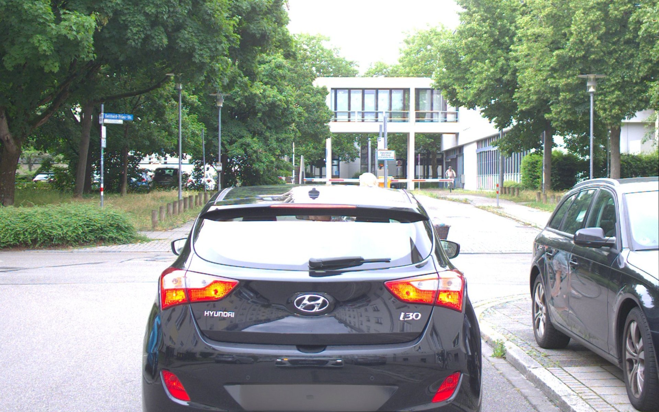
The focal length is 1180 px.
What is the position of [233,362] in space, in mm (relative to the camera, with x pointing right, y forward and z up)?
(-449, 5621, -763)

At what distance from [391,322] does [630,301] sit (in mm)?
2469

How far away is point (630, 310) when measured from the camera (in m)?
7.52

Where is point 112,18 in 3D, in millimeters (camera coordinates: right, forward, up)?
(-5369, 29342, 4536)

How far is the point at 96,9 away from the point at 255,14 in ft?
25.3

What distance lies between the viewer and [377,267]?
20.7 feet

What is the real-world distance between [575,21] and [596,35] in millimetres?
3778

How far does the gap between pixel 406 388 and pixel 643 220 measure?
3944mm

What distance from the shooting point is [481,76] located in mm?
49672

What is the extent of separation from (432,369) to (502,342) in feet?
16.7

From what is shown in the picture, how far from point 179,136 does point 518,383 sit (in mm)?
46057

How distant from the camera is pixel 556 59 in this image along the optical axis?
144ft

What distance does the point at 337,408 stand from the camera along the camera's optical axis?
5644mm

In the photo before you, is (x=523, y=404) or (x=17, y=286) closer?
(x=523, y=404)

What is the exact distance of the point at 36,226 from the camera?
2498cm

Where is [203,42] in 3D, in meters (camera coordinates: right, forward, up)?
(-3.26, 30.96, 4.16)

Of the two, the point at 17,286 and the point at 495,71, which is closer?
the point at 17,286

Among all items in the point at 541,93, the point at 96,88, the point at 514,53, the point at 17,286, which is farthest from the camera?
the point at 514,53

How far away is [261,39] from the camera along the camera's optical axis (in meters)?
37.3

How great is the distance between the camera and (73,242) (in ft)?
83.4

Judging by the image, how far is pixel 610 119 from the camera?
144 feet

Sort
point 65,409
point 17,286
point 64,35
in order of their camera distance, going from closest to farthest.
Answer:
point 65,409
point 17,286
point 64,35
